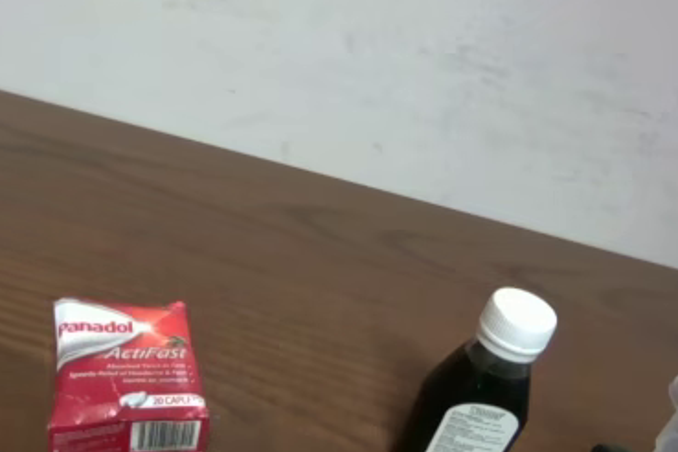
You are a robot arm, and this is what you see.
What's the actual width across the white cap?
3.0 cm
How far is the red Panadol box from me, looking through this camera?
27.5 cm
